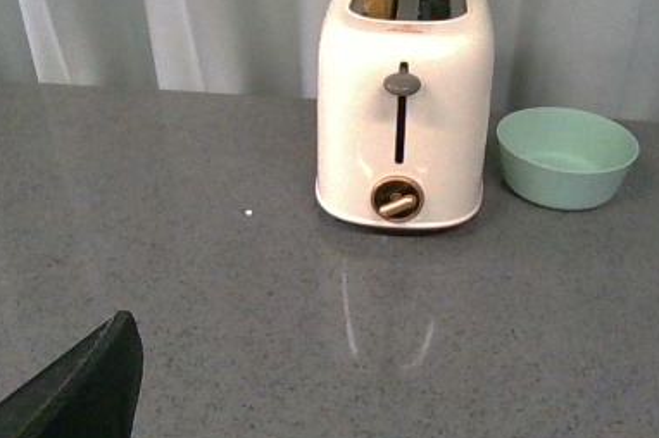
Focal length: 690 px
[request] Is the cream toaster seen at [404, 81] positioned less than 20 centimetres from the arm's fingertips? Answer yes or no.
[reply] No
